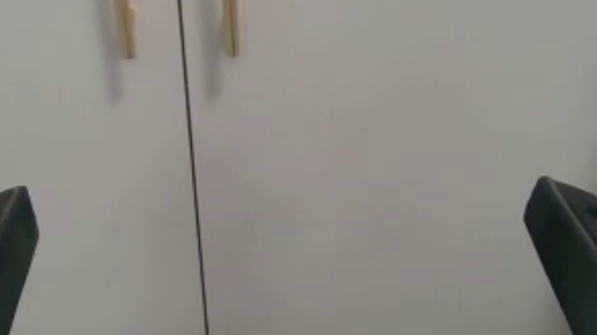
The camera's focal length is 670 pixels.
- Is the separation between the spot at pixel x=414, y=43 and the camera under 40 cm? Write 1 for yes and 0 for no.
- 0
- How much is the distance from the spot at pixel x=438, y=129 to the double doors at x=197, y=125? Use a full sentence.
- Between the spot at pixel x=438, y=129 and the double doors at x=197, y=125, the distance is 21.0 cm.
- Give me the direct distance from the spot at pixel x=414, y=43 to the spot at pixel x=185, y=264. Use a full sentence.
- As the crow flies, the spot at pixel x=414, y=43 to the spot at pixel x=185, y=264 is 29.6 cm.
